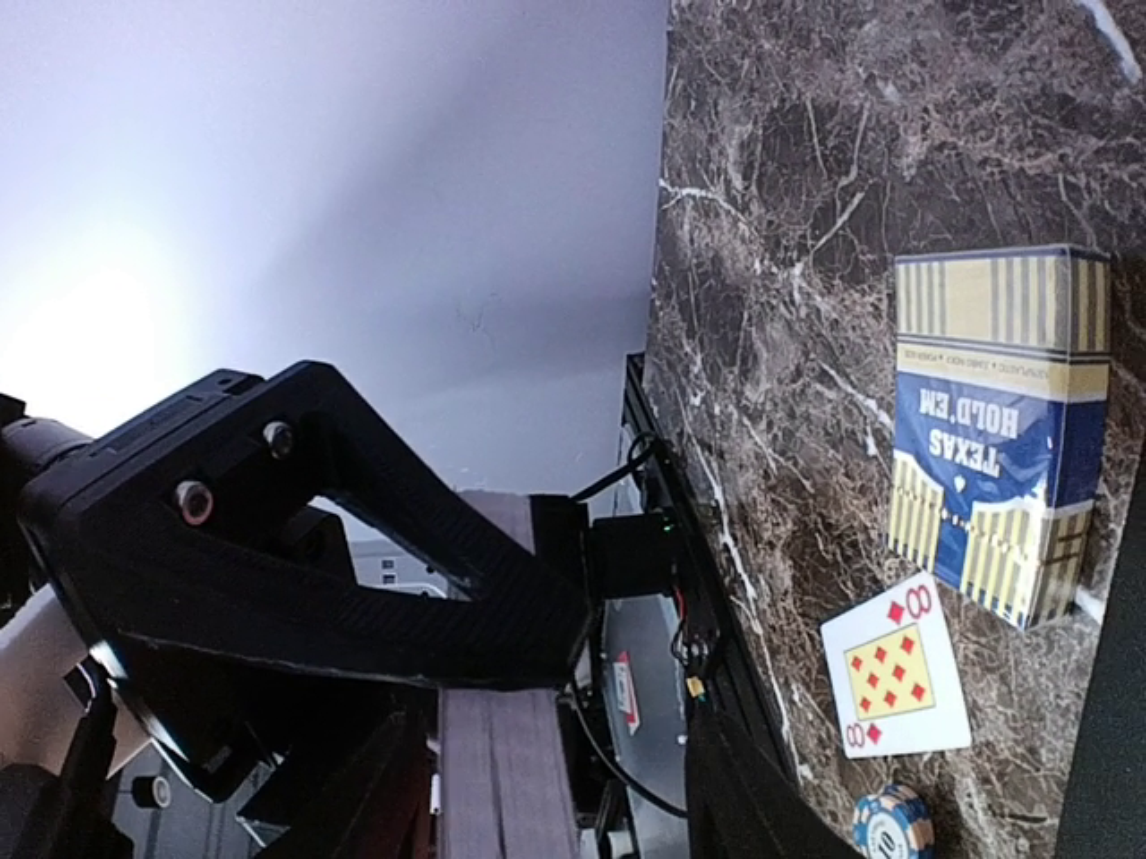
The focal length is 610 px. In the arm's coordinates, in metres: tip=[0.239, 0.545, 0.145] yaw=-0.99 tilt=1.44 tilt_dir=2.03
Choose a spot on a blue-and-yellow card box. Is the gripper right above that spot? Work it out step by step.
Blue-and-yellow card box: at (1005, 330)
Spot straight below the gripper: (559, 741)
Gap right in the picture ≈ -0.033 m (measured in the arm's xy plane; from this camera angle, the point appears right of the landing spot)
Gap up in the picture ≈ 0.063 m
Picture right, in the arm's axes = (cos(yaw), sin(yaw)) = (cos(-0.99), sin(-0.99)) = (0.549, -0.836)
Picture up, in the arm's axes = (-sin(yaw), cos(yaw)) = (0.836, 0.549)
Move = gap right × picture right + gap up × picture up = -0.033 × (0.549, -0.836) + 0.063 × (0.836, 0.549) = (0.035, 0.062) m
Goal = tip + move = (0.239, 0.545) + (0.035, 0.062) = (0.274, 0.607) m
Distance to move = √(0.035² + 0.062²) = 0.071 m
Lined up (within 0.02 m)? 0.071 ≥ 0.02, so no
